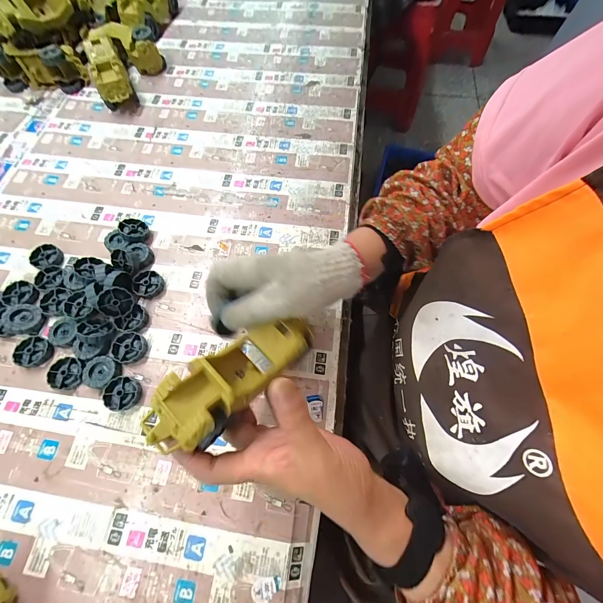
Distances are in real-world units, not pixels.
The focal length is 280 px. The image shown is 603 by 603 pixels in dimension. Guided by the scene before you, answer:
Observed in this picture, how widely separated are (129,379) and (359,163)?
1.663ft

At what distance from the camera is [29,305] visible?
368mm

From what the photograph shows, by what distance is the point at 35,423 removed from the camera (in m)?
0.325

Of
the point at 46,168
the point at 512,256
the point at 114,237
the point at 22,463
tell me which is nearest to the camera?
the point at 512,256

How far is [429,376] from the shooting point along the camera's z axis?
285mm

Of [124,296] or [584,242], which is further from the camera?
[124,296]

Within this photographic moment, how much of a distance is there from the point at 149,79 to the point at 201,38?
0.491ft

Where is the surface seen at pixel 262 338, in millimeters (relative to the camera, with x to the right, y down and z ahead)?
(-39, 37, 279)

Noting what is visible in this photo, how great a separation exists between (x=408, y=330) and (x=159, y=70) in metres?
0.695

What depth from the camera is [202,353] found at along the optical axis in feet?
1.182

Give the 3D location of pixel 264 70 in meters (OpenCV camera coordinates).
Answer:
(-0.074, -0.464, 0.558)

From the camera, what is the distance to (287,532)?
0.289 meters

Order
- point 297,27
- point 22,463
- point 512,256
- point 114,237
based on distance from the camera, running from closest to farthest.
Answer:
point 512,256 → point 22,463 → point 114,237 → point 297,27

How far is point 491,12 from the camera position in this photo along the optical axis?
5.367ft

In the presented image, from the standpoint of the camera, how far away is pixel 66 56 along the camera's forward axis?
52.2 centimetres

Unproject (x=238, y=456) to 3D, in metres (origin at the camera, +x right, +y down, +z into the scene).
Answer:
(-0.051, 0.125, 0.225)

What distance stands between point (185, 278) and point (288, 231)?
16.9cm

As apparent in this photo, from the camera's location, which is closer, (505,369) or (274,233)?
(505,369)

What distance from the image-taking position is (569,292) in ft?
0.585

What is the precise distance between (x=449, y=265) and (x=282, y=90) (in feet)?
1.609

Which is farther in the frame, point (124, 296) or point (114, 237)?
point (114, 237)

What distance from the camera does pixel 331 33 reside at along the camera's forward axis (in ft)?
1.887

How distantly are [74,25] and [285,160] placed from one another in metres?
0.542
